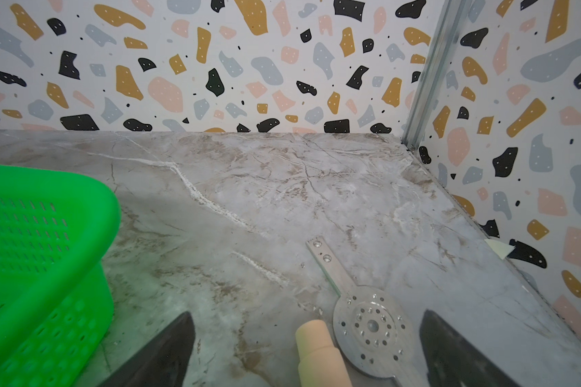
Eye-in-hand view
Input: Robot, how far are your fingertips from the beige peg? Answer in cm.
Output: 7.6 cm.
